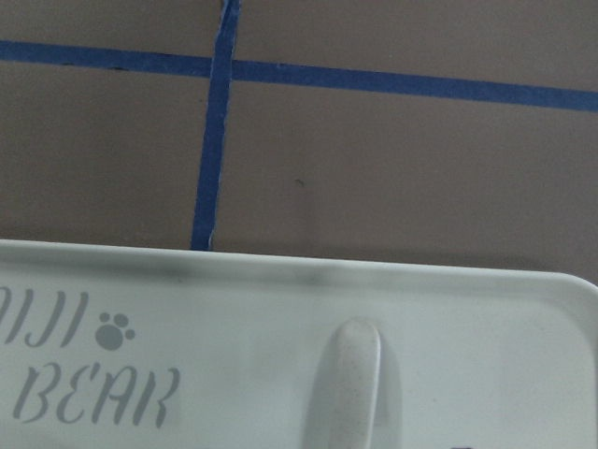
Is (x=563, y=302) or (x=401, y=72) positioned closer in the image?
(x=563, y=302)

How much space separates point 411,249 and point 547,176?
0.07m

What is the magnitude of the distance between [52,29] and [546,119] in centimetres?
23.5

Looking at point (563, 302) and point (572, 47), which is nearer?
point (563, 302)

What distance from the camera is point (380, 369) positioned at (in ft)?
0.59

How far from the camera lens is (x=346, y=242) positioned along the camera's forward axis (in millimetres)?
192

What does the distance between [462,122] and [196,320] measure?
148 millimetres

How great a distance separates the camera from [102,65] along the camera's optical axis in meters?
0.20

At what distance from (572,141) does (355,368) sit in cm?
14.4

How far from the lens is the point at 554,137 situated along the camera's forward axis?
0.659ft

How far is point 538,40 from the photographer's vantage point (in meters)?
0.21

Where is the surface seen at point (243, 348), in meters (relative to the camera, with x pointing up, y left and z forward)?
(-0.051, 0.023, 0.182)

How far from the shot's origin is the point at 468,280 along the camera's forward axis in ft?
0.61

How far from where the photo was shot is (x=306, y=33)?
20.5 cm

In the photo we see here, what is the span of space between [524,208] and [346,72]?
0.335ft

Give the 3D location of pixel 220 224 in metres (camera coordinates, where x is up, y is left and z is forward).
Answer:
(0.001, 0.035, 0.192)

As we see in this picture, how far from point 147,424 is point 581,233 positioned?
0.20m

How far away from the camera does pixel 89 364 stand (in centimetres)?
17.9

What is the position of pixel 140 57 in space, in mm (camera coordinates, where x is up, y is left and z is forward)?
(79, 74, 202)

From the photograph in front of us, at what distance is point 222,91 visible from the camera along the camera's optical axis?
201 mm

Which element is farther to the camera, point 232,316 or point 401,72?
point 401,72
